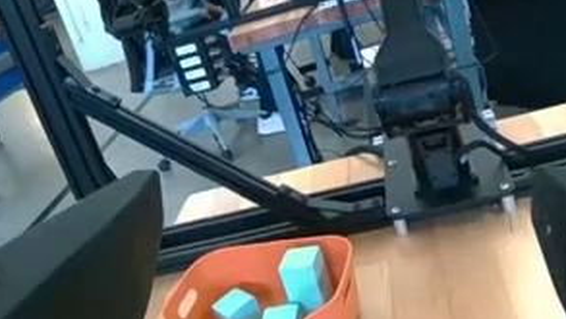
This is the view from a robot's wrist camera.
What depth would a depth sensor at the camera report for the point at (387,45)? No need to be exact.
around 60 cm

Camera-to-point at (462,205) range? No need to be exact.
around 60 cm

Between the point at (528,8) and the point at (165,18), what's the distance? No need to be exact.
around 139 cm

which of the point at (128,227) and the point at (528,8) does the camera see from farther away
the point at (528,8)

